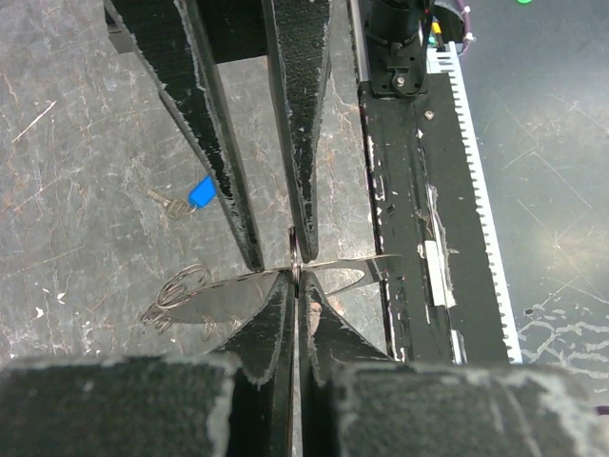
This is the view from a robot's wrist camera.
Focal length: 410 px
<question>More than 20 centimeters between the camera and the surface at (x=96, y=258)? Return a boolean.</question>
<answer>true</answer>
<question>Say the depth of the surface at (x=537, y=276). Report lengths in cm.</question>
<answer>43.3</answer>
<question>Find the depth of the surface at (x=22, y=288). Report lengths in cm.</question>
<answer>42.1</answer>
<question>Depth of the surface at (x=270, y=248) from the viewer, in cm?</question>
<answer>44.0</answer>
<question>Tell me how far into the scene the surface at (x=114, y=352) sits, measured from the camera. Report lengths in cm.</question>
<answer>40.2</answer>
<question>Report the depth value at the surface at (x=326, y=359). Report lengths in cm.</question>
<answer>7.7</answer>
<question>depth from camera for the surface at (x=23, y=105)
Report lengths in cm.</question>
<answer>49.2</answer>
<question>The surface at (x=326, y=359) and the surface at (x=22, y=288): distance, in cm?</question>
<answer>45.6</answer>
